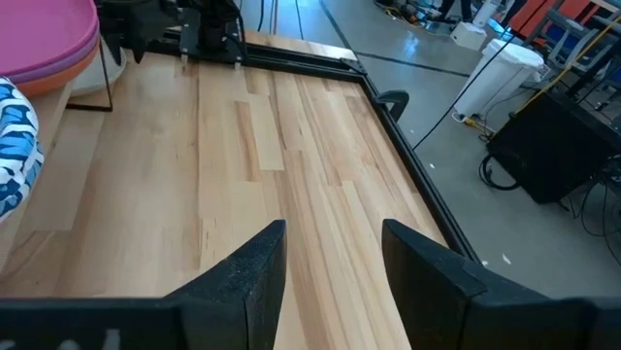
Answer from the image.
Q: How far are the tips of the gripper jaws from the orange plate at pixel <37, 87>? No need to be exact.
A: about 29cm
